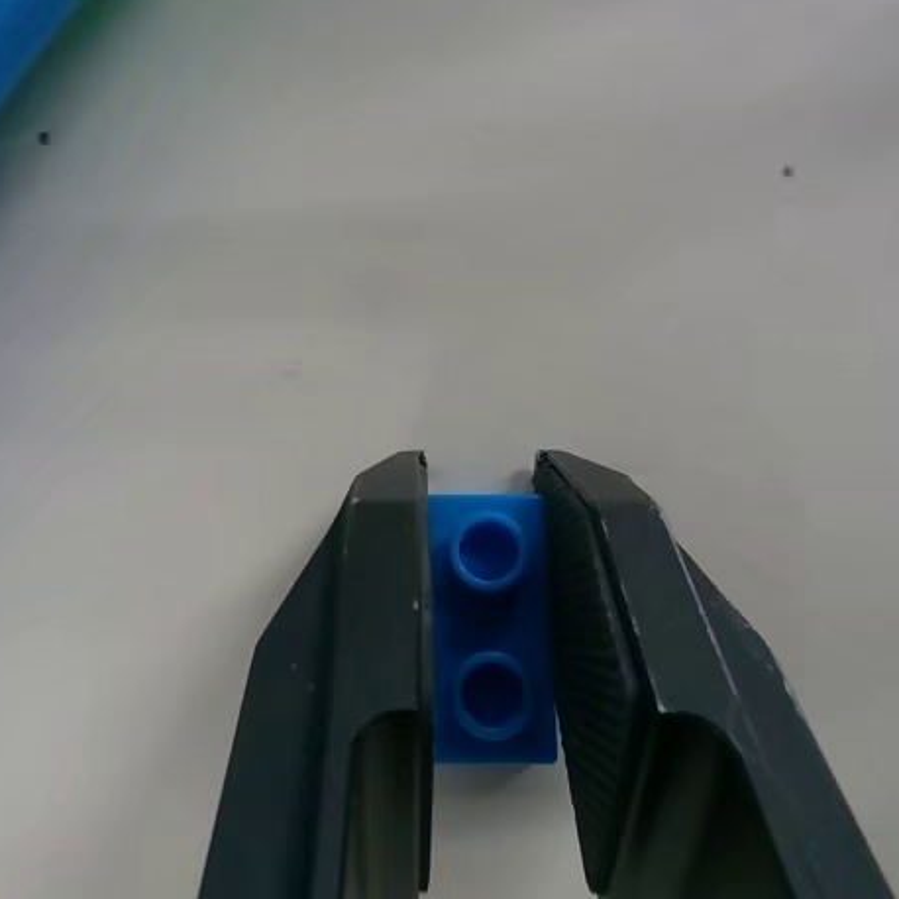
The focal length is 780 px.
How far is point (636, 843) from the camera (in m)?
0.07
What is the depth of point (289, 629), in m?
0.07
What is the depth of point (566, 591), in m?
0.08
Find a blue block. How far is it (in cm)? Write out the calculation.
Position in the image: (491, 633)
Edge pixels: (489, 492), (496, 763)
Size in pixels = sqrt((496 - 489)**2 + (763 - 492)**2) = 271 px
Real size ~ 3.0 cm
Depth = focal length * real size / size in pixels = 780 * 3.0 / 271 = 8.6 cm
